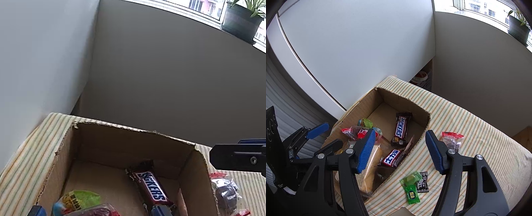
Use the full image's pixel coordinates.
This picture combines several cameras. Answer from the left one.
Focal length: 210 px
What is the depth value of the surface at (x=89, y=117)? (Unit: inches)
Approximately 32.2 in.

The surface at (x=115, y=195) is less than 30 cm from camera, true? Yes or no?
Yes.

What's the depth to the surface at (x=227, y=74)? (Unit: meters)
It's about 0.700 m away.

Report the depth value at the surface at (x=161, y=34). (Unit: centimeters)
About 65.2 cm from the camera.

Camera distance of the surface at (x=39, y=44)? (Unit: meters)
Approximately 0.263 m.

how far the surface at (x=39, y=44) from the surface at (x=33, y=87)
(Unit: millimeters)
Just about 61 mm.

